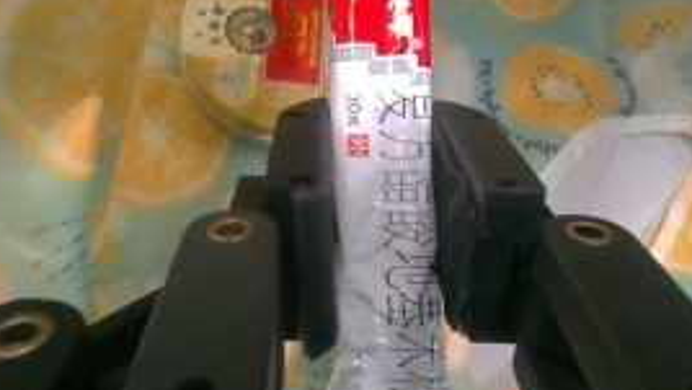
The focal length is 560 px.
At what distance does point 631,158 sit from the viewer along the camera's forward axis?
0.229 metres

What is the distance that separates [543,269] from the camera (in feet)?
0.257

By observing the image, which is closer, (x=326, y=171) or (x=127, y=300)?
(x=326, y=171)

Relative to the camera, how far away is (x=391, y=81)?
88 mm

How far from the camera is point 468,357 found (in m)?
0.193

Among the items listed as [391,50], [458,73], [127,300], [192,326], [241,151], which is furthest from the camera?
[458,73]

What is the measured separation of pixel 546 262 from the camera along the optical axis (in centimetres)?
7.8

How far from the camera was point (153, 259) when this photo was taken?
0.183 m

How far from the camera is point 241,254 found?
0.075 metres

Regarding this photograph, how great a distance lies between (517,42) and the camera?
234mm

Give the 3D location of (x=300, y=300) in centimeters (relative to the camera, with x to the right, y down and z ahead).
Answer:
(-0.7, 1.6, 8.7)

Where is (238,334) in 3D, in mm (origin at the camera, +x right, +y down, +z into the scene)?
(-12, 15, 61)

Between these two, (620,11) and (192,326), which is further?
(620,11)

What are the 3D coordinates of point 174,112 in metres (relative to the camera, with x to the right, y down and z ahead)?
(-0.061, -0.029, 0.198)

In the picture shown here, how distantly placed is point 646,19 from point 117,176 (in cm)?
21.5

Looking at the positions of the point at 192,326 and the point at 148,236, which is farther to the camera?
the point at 148,236

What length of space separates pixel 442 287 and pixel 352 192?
2.2 centimetres

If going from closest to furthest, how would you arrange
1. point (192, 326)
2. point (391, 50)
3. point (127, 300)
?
point (192, 326)
point (391, 50)
point (127, 300)

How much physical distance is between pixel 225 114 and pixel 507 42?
0.403ft

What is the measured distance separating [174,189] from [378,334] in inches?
4.78

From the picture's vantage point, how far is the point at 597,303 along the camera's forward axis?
0.066 m

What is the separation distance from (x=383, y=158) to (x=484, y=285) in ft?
0.082

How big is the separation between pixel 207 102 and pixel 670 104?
185mm
